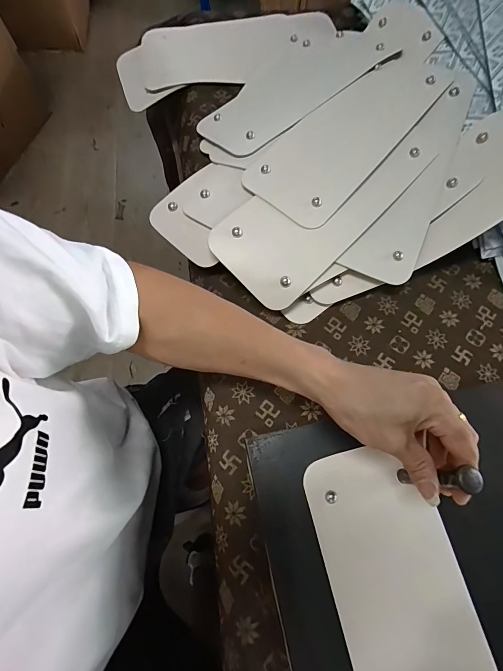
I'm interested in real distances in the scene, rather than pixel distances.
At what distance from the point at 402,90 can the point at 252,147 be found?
0.691 feet

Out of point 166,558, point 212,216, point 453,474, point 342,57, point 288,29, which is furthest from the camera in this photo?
point 166,558

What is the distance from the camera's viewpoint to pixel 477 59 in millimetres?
426

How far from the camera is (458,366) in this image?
1.283ft

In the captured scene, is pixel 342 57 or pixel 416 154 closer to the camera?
pixel 416 154

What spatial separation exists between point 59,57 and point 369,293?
1.793 metres

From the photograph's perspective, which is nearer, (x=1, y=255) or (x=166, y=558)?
(x=1, y=255)

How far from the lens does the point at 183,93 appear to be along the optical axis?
1.683ft

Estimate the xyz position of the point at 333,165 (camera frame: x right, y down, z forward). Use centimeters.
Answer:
(9.9, -20.3, 40.8)

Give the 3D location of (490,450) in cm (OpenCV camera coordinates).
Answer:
(25.0, 12.0, 35.7)

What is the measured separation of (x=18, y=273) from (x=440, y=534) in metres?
0.402

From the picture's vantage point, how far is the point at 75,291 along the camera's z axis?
237 mm

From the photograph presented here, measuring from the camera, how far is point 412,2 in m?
0.486

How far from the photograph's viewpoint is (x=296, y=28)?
0.542 meters

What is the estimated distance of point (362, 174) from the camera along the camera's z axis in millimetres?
406

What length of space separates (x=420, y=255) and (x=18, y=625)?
0.475 meters

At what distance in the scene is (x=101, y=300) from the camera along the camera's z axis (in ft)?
0.878

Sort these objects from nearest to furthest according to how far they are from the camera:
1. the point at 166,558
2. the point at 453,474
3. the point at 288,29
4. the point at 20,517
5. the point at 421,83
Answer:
the point at 20,517
the point at 453,474
the point at 421,83
the point at 288,29
the point at 166,558

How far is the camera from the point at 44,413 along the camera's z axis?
217mm

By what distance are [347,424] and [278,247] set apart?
0.205 meters

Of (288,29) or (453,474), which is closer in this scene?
(453,474)

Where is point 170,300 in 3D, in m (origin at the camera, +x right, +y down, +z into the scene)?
(-0.074, -0.032, 0.311)

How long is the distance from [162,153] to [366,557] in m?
0.860
